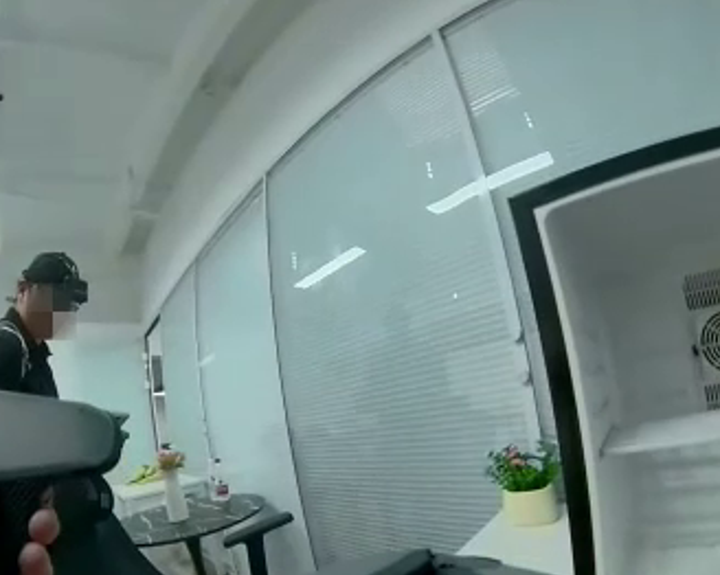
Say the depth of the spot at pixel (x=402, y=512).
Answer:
I'd say 35.1 in.
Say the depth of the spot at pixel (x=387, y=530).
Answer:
I'd say 36.3 in.
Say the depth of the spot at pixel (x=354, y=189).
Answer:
I'd say 52.1 in.
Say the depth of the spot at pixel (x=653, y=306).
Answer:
I'd say 13.6 in.
